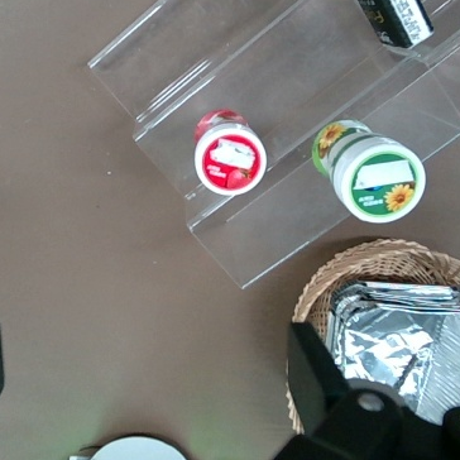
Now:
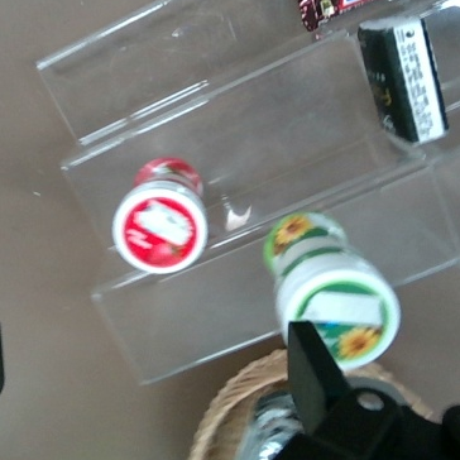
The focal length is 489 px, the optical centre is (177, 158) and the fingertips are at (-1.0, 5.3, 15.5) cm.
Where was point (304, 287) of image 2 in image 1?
[350, 167]
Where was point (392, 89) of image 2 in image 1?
[382, 9]
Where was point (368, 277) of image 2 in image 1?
[395, 147]
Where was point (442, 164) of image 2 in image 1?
[435, 59]
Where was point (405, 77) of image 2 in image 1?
out of view
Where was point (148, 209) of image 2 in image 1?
[218, 146]
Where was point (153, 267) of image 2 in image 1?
[232, 190]
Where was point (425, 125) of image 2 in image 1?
[414, 31]
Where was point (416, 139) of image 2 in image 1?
[409, 44]
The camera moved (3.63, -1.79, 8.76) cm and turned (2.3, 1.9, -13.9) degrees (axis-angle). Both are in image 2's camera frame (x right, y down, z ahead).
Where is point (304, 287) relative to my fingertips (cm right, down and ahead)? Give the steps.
In image 1: (350, 167)
Lens distortion: small
Without the rotation = (350, 167) rotated by (-2.3, -1.9, 13.9) degrees = (323, 225)
Shift in y = 225 - 287 = -62 px
Pixels from centre = 225 - 158 = 67 px
Depth = (focal length × move down - pixels from centre × move ahead) / shift = (489 × (-1.79) - 67 × 8.76) / (-62) = (-875.31 - 586.92) / (-62) = -1462.23 / (-62) = 23.6 cm
Right of the camera = (x - centre x) × depth / focal length = (304 - 177) × 23.6 / 489 = 6.1 cm
Down from the camera = (y - centre y) × depth / focal length = (287 - 158) × 23.6 / 489 = 6.2 cm
Offset = (right, down, depth) - fingertips = (6.1, 6.2, 23.6) - (-1.0, 5.3, 15.5) = (7.1, 0.9, 8.1) cm
If I closed now, would that point be between the fingertips? no
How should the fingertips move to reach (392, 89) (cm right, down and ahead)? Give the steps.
In image 1: (382, 9)
Lens distortion: small
Without the rotation = (382, 9) rotated by (-2.3, -1.9, 13.9) degrees = (388, 82)
Shift in y = 82 - 89 = -7 px, too small to triangulate
Depth by eye ≈ 29.8 cm
Right of the camera = (x - centre x) × depth / focal length = (392 - 177) × 29.8 / 489 = 13.1 cm
Down from the camera = (y - centre y) × depth / focal length = (89 - 158) × 29.8 / 489 = -4.2 cm
Offset = (right, down, depth) - fingertips = (13.1, -4.2, 29.8) - (-1.0, 5.3, 15.5) = (14.1, -9.5, 14.3) cm
If I closed now, would that point be between the fingertips? no
